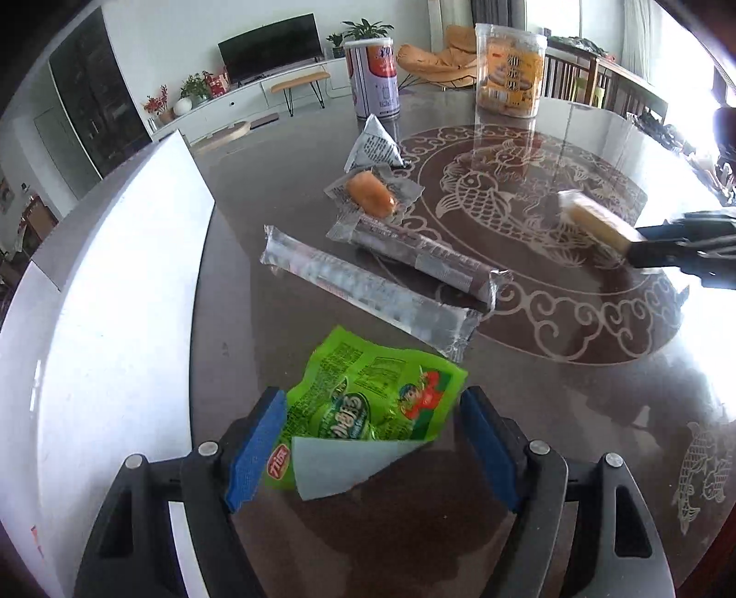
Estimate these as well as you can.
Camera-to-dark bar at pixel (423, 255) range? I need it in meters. 0.158 meters
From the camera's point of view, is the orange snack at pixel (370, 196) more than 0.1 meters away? yes
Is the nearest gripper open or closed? Open
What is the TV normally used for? Watching shows and videos
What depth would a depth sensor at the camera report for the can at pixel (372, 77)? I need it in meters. 0.274 meters
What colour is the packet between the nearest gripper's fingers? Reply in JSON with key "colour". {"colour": "green"}
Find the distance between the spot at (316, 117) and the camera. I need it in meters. 0.376 meters
